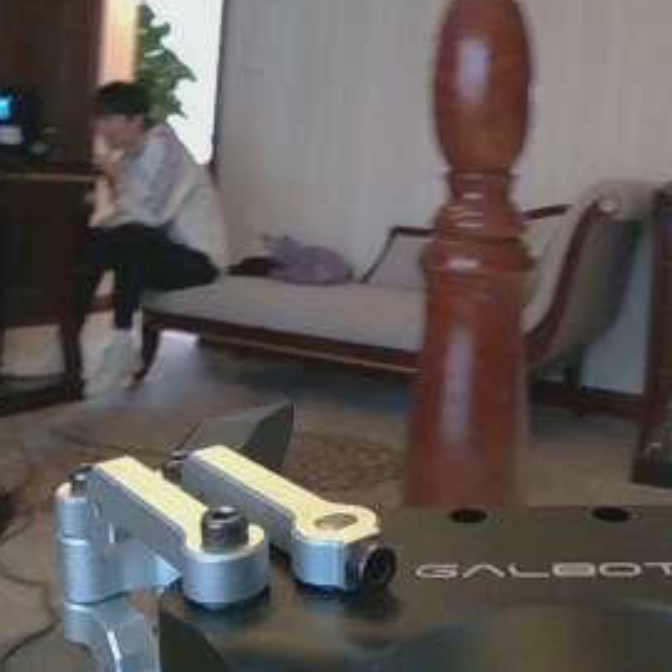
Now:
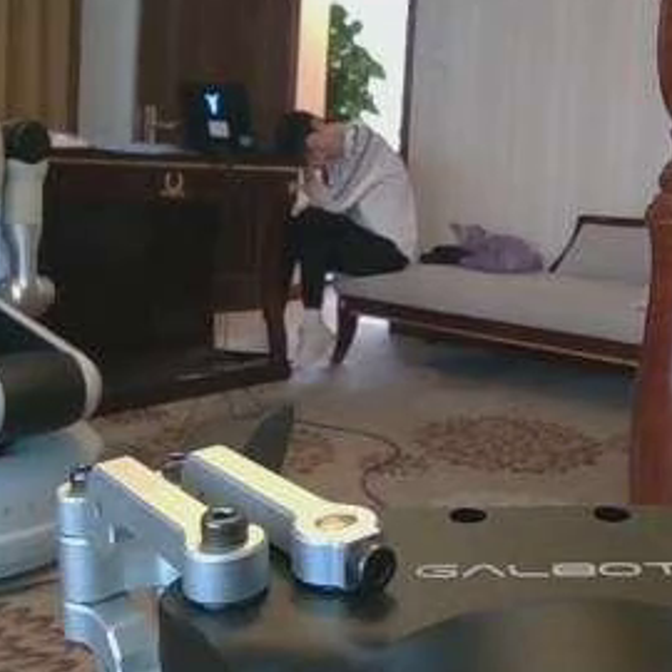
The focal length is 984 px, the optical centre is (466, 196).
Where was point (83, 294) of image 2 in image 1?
out of view
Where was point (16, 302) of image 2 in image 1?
out of view
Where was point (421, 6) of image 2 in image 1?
[234, 10]
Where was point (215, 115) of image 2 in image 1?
[4, 120]
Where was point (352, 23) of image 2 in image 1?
[160, 25]
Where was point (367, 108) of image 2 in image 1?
[175, 113]
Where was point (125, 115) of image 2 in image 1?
out of view
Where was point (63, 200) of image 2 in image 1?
out of view
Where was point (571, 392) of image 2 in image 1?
[382, 404]
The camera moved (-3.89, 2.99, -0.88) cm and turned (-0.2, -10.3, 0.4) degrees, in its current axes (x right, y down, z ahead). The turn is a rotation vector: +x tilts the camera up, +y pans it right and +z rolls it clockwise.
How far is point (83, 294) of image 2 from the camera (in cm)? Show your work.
Match in image 1: out of view, so can't triangulate
Estimated depth ≈ 303.4 cm
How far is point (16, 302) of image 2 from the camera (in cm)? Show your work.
Match in image 1: out of view, so can't triangulate
Estimated depth ≈ 221.5 cm
